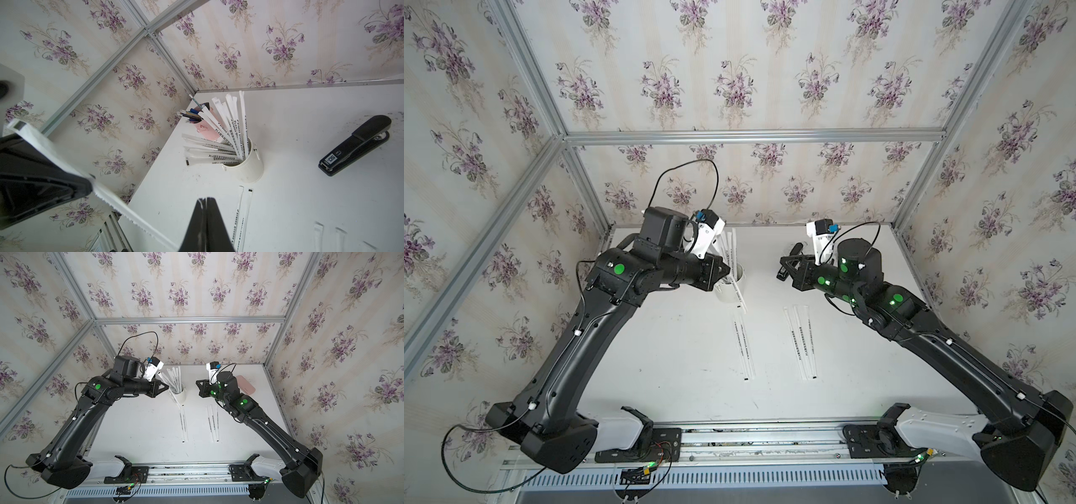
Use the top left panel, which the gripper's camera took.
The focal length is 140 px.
Please report the distance between the lens and the black stapler at x=354, y=146. [meters] Round it. Reply in plain English. Answer: Somewhere near 0.30 meters.
The black stapler at x=354, y=146 left of the gripper? Yes or no? Answer: no
